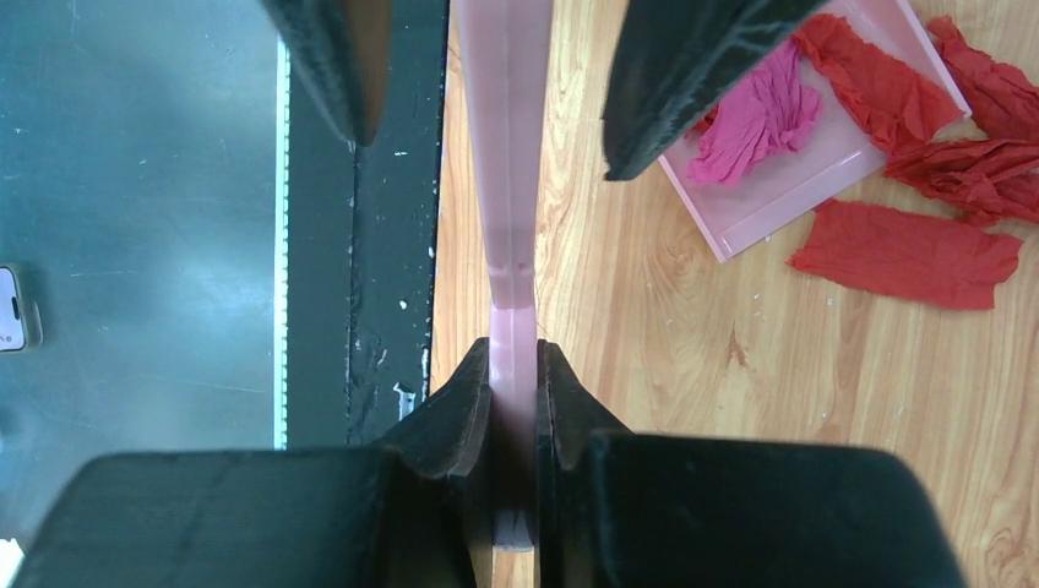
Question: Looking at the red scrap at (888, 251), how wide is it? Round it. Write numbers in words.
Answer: Five centimetres

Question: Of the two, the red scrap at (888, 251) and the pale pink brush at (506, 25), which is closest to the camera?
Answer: The pale pink brush

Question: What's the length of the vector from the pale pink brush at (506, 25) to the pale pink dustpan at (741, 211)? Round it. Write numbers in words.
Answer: Twenty-nine centimetres

